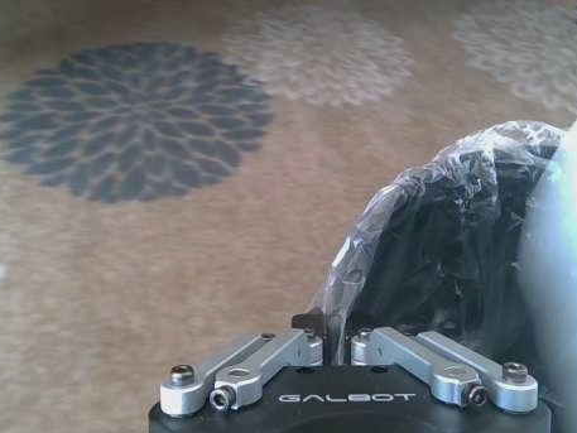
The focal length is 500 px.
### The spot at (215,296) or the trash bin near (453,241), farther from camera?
I'd go with the spot at (215,296).

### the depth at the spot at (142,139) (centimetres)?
The spot at (142,139) sits about 68.7 cm away.

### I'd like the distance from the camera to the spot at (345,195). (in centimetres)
Roughly 64.7 cm.

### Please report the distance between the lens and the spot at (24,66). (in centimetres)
Somewhere near 77.8 cm.

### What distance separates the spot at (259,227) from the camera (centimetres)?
Somewhere near 60.0 cm.

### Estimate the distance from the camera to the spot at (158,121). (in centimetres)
Somewhere near 71.5 cm.

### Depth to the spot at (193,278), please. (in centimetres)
54.5 cm.

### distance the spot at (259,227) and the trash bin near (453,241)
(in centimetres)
Just about 39.3 cm.

